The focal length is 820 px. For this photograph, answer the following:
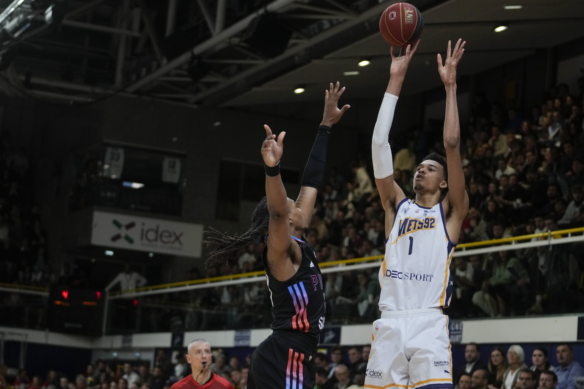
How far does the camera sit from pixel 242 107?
73.9 feet

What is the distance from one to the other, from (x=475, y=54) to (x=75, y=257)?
12.4m

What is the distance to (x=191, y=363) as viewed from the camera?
794 centimetres

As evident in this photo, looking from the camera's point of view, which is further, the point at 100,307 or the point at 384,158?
the point at 100,307

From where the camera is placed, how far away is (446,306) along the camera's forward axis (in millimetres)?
4734

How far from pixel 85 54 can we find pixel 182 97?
2.78 metres

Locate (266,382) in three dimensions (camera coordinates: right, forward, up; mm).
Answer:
(-146, 4797, -1094)

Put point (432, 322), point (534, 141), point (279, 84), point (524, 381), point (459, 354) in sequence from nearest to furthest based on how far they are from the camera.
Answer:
point (432, 322) → point (524, 381) → point (459, 354) → point (534, 141) → point (279, 84)

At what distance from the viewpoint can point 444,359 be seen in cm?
459

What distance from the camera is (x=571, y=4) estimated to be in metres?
12.9

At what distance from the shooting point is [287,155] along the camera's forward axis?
74.0 feet

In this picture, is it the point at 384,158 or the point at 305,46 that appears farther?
the point at 305,46

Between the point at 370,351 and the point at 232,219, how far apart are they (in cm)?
1719

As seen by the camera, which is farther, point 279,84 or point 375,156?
point 279,84

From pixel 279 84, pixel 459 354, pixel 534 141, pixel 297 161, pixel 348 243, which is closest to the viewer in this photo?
pixel 459 354

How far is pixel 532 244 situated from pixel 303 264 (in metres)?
5.47

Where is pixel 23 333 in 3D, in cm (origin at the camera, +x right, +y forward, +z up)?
(-632, 1933, -327)

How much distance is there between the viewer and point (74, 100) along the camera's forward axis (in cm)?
2097

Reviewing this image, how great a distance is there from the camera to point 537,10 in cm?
1330

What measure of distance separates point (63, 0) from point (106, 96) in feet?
24.3

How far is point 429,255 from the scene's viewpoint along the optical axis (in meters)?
4.80

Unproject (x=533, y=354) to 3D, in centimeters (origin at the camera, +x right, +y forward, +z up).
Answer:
(270, 919, -179)

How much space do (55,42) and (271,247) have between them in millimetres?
18326
